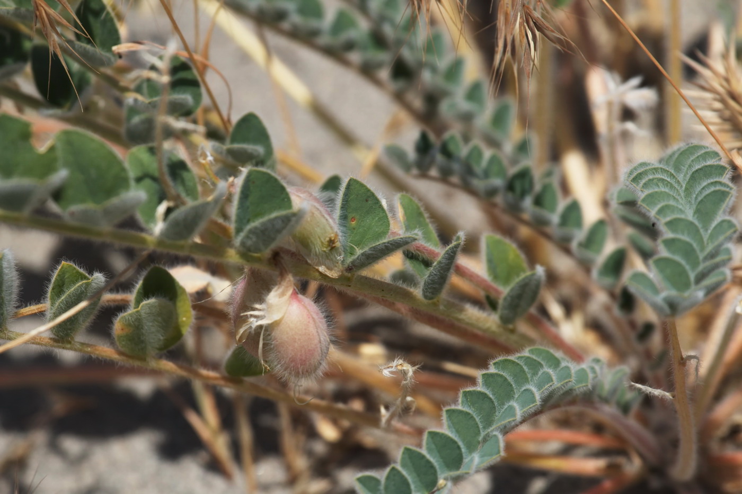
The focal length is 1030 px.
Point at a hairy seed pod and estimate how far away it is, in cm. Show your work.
Pixel: (280, 325)
Opposite edges: (245, 274), (316, 376)
Size in pixels = sqrt((316 - 245)^2 + (376 - 274)^2) = 124 px
Real size: about 1.6 cm
Distance = focal length * real size / size in pixels = 1030 * 1.6 / 124 = 13.3 cm
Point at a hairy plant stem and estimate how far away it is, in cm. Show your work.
Pixel: (683, 411)
Opposite edges: (673, 319), (688, 479)
Size in pixels = sqrt((688 - 673)^2 + (479 - 319)^2) = 161 px
Real size: about 2.4 cm
Distance = focal length * real size / size in pixels = 1030 * 2.4 / 161 = 15.4 cm
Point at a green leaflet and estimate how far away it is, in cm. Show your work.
Pixel: (154, 315)
Opposite edges: (133, 355), (174, 278)
Size in pixels = sqrt((174 - 133)^2 + (355 - 278)^2) = 87 px
Real size: about 1.2 cm
Distance = focal length * real size / size in pixels = 1030 * 1.2 / 87 = 14.2 cm
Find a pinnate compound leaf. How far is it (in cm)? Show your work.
Pixel: (684, 225)
Opposite edges: (677, 314), (691, 144)
Size in pixels = sqrt((691 - 677)^2 + (314 - 144)^2) = 171 px
Real size: about 2.3 cm
Distance = focal length * real size / size in pixels = 1030 * 2.3 / 171 = 13.9 cm
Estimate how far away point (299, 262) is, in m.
0.134
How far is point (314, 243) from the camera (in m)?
0.129
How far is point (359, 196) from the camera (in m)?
0.132
